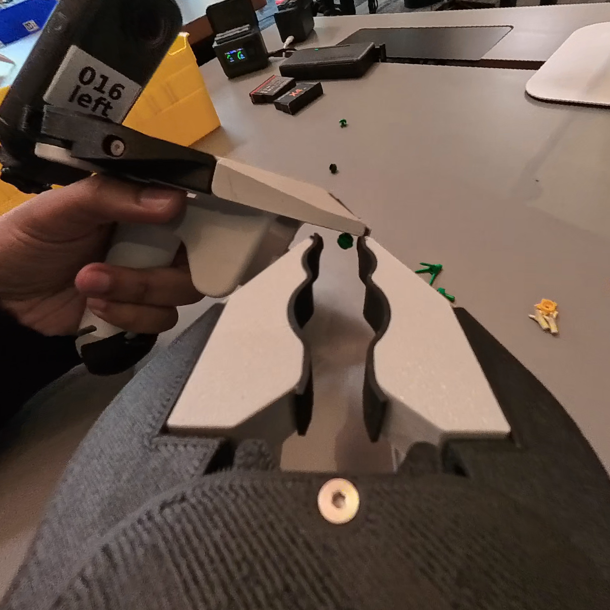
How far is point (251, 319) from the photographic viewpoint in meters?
0.09

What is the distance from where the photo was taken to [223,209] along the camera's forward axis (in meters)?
0.15

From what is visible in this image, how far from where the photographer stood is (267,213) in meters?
0.14

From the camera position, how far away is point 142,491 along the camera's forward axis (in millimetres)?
61

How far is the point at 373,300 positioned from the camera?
0.10 metres

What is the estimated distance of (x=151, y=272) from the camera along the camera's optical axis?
177 mm

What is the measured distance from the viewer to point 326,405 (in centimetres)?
18.4

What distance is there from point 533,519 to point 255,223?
12.7 cm

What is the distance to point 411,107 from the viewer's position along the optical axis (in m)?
0.32

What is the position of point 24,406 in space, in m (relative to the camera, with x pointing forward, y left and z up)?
(0.259, 0.187, -0.065)

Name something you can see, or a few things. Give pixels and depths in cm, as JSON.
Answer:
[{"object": "yellow bin", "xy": [166, 103], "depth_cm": 37.8}]

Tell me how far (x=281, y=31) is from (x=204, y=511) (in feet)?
2.34

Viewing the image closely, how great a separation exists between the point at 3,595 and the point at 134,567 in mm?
205

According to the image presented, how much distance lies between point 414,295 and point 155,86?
0.41m

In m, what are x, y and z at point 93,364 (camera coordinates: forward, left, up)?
(0.188, 0.105, -0.028)
